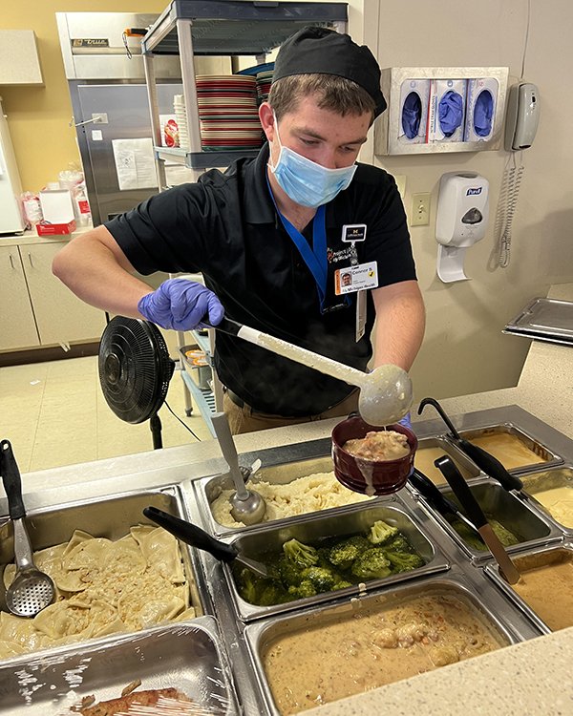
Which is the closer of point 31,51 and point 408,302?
point 408,302

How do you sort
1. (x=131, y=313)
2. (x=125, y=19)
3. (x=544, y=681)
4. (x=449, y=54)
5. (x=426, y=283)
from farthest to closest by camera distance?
(x=125, y=19)
(x=426, y=283)
(x=449, y=54)
(x=131, y=313)
(x=544, y=681)

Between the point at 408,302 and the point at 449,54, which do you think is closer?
the point at 408,302

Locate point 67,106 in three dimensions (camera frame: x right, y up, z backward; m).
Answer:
(-1.98, 2.28, -4.94)

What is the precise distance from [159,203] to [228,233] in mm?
218

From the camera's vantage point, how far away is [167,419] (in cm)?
396

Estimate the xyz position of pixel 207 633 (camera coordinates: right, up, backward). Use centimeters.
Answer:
(-15, -51, -101)

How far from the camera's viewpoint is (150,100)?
10.0ft

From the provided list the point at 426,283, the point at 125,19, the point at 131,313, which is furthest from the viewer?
the point at 125,19

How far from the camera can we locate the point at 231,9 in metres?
2.02

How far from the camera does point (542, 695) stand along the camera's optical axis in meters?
0.49

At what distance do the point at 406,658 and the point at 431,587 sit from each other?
0.16m

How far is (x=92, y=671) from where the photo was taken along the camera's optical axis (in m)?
1.00

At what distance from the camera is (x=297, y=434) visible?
1.66 metres

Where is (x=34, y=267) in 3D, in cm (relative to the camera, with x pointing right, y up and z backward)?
(-209, 75, -453)

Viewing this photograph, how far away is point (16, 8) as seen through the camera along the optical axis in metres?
4.61

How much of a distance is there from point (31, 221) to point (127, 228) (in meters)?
3.64

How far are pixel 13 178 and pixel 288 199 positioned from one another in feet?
12.9

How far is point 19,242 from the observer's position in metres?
4.44

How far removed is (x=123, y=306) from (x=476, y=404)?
116cm

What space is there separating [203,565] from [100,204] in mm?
4250

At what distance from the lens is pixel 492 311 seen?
9.65ft

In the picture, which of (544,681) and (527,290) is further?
(527,290)
